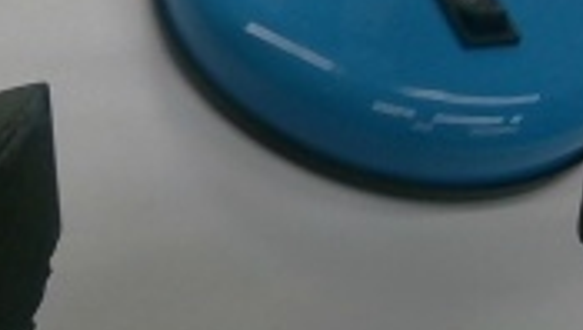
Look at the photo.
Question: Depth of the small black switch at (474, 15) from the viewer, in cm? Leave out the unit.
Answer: 17.6

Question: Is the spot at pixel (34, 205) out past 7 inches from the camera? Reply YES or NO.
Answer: NO.

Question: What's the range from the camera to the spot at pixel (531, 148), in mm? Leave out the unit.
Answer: 170

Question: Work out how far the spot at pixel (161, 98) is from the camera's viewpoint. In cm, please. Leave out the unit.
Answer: 17.8

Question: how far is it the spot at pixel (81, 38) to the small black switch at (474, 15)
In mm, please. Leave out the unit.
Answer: 99

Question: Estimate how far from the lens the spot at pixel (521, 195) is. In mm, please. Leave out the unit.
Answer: 182

